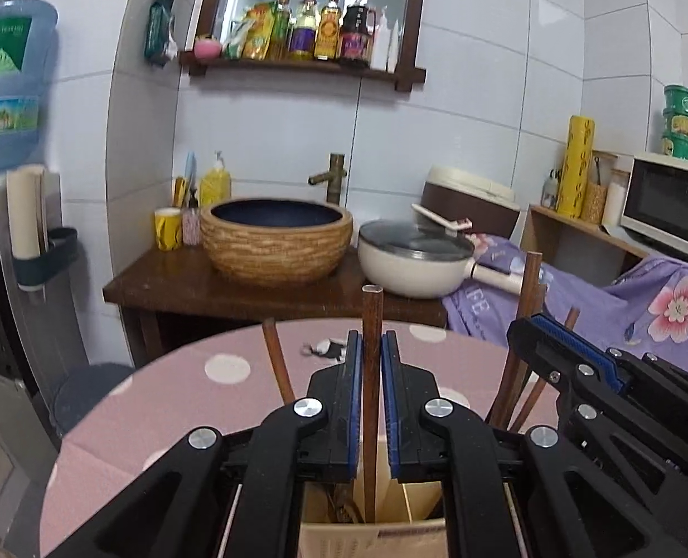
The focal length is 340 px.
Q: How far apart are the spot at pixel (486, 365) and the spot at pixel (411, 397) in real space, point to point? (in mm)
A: 524
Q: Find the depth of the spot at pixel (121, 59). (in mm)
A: 535
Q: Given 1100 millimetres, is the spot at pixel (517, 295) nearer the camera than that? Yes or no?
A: Yes
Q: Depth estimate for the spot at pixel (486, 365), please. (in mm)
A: 545
